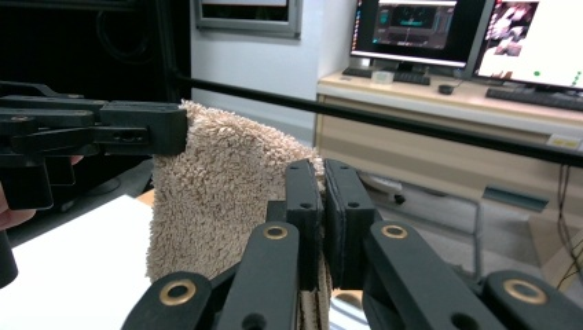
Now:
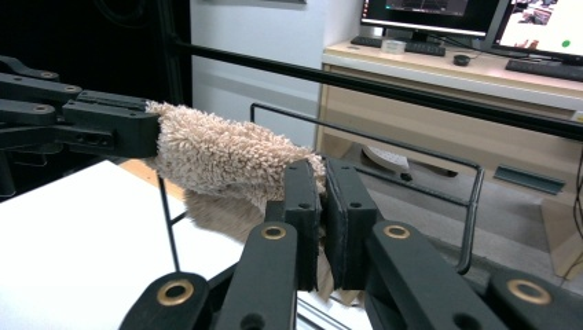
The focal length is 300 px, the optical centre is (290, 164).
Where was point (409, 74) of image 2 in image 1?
[398, 103]
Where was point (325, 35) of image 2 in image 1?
[318, 67]
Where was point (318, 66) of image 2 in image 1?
[313, 97]
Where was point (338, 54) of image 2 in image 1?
[332, 85]
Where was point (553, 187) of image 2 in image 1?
[538, 205]
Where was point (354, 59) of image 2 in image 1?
[346, 90]
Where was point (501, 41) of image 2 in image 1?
[479, 72]
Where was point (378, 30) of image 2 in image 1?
[366, 61]
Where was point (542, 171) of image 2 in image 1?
[526, 190]
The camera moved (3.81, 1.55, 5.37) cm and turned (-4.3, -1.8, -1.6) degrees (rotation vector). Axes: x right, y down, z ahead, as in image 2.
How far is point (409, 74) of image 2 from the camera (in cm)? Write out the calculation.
In image 1: (398, 103)
Lens distortion: small
Corrected for the turn = (398, 103) rotated by (4.3, 1.8, 1.6) degrees = (413, 82)
Shift in y = 82 − 74 = 8 px, too small to triangulate
Estimated depth ≈ 118.8 cm
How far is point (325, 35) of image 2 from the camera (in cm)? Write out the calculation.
In image 1: (318, 67)
Lens distortion: small
Corrected for the turn = (318, 67) rotated by (4.3, 1.8, 1.6) degrees = (332, 42)
Shift in x = 332 − 325 = 7 px, too small to triangulate
Estimated depth ≈ 131.5 cm
